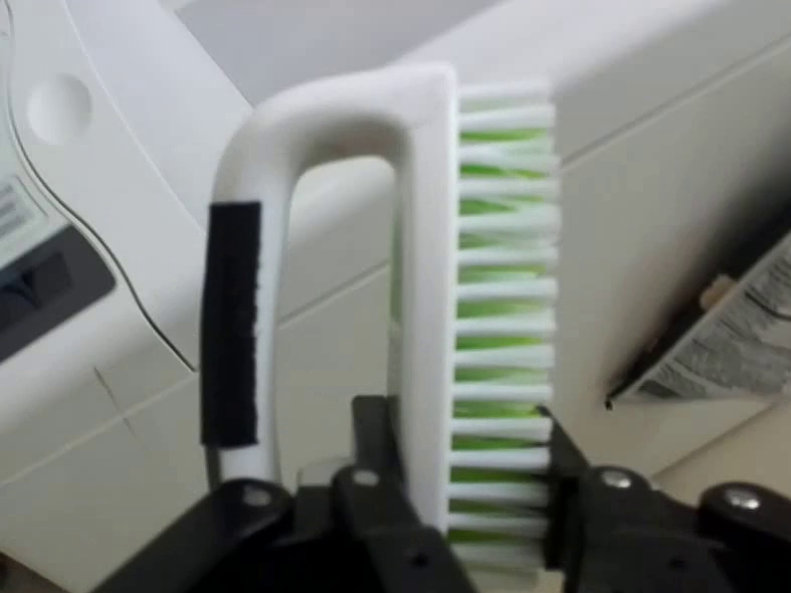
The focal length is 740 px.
right or left: where does the black strip at (227, 358) have to go to get to the handle at (366, 114)?

right

With respect to the white plastic scrubbing brush at (459, 137), what is the relative position of the black strip at (227, 358) along the camera's left/right, up/down and forward/back axes? Give it in m.

0.044 to the left, then 0.041 down, then 0.003 forward

Considering only the image's vertical axis, to reach the black strip at (227, 358), which way does the handle at (366, 114) need to move?

down

